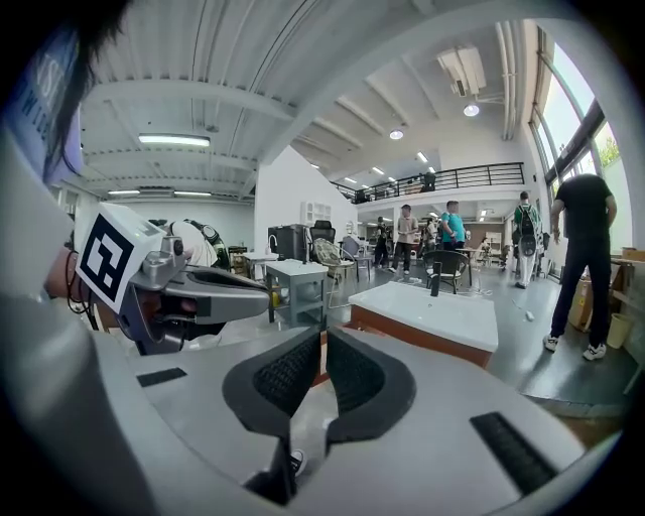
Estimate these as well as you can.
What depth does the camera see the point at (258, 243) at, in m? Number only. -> 3.026
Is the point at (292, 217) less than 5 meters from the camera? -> Yep
